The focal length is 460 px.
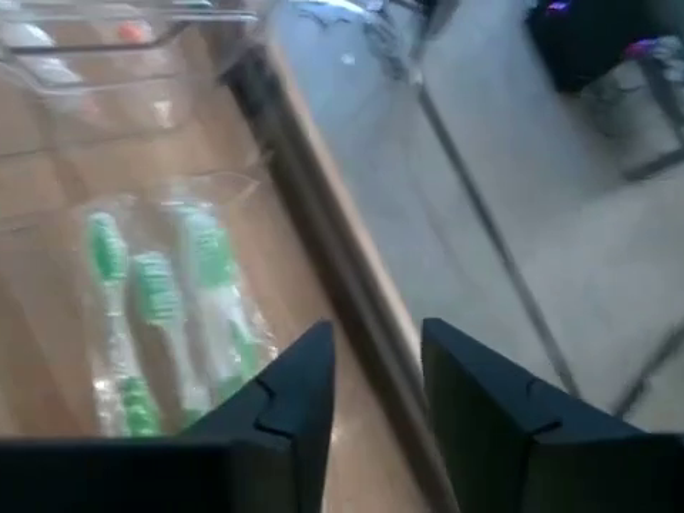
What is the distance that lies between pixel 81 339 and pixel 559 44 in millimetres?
2576

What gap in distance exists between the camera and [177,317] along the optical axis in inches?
7.34

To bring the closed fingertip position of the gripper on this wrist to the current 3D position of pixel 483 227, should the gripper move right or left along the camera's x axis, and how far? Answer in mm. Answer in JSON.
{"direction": "right", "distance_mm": 500}

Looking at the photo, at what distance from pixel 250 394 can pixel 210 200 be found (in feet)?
0.534

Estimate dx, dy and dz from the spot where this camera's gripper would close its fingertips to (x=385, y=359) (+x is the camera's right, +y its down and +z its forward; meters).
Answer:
(0.012, 0.034, 0.125)

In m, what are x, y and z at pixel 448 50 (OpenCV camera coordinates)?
(0.439, -0.852, 1.902)

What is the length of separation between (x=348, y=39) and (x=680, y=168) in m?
2.402

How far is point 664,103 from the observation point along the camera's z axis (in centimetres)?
228.8

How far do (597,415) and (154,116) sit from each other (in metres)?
0.215

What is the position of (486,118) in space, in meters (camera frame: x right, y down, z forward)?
(0.593, -0.565, 1.891)

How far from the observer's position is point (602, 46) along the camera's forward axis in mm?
2086

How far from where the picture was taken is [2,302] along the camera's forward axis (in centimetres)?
16.3

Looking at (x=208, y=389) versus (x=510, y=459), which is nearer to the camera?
(x=510, y=459)

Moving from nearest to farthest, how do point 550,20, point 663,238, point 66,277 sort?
point 66,277 < point 550,20 < point 663,238

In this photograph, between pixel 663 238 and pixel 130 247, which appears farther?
pixel 663 238

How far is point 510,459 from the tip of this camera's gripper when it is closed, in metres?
0.049

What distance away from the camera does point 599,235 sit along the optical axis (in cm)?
207.6

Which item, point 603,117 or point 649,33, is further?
point 603,117

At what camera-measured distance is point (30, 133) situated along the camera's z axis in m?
0.187

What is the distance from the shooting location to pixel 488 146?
1836 millimetres

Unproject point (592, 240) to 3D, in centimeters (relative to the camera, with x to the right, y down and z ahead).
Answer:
(110.5, -7.3, 203.4)

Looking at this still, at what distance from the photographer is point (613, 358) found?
183.9 cm

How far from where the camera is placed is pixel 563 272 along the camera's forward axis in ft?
6.030

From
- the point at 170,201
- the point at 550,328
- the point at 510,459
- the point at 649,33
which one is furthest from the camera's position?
the point at 649,33

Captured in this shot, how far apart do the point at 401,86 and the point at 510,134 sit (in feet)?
1.912

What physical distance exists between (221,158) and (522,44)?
8.024 ft

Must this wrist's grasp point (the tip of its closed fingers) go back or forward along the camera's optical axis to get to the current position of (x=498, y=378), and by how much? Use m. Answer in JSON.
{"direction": "back", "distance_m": 0.036}
